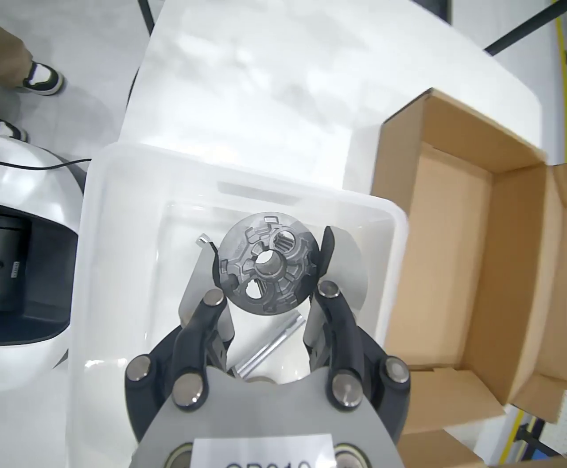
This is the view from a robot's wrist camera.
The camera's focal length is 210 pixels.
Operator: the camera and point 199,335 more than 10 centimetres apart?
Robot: No.
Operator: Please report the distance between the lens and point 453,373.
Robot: Approximately 27.8 centimetres.
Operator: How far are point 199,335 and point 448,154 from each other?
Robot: Approximately 34.7 centimetres.
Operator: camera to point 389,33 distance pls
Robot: Approximately 25.2 centimetres.
